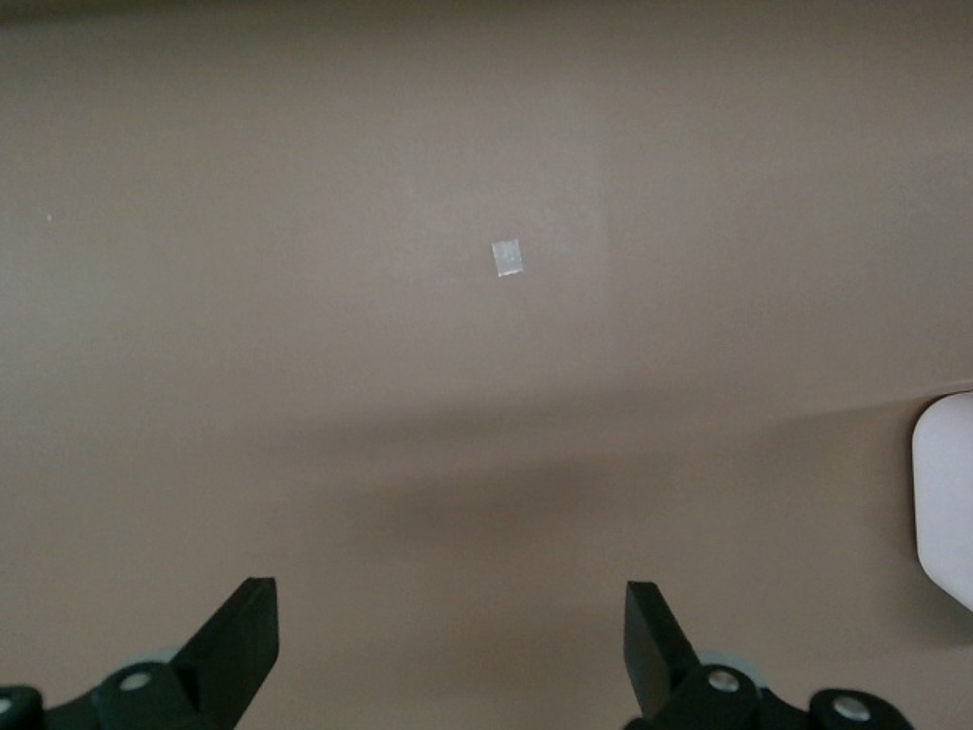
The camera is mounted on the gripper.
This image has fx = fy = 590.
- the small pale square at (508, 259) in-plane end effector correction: 1.0 in to the right, 5.0 in up
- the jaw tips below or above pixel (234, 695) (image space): above
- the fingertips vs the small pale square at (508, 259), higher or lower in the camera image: lower
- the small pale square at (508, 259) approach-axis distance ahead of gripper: 13.8 in
